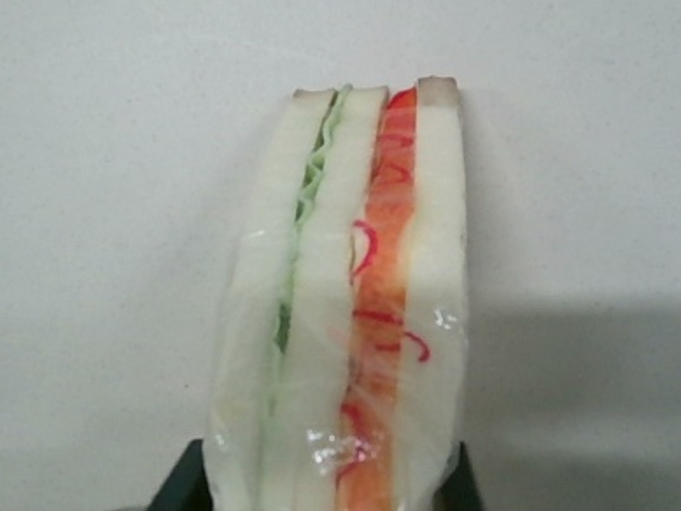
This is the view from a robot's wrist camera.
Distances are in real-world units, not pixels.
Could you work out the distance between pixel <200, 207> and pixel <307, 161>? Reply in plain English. From pixel <200, 207> to pixel <307, 161> it is 53 millimeters.
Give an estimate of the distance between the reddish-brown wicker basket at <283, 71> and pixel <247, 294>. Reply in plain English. No reddish-brown wicker basket in view, so I can't say.
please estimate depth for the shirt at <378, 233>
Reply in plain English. The camera can't see the shirt from here.
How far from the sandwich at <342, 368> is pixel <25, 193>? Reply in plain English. The distance from pixel <25, 193> to the sandwich at <342, 368> is 131 millimeters.
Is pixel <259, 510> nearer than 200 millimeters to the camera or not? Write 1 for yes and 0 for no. 1
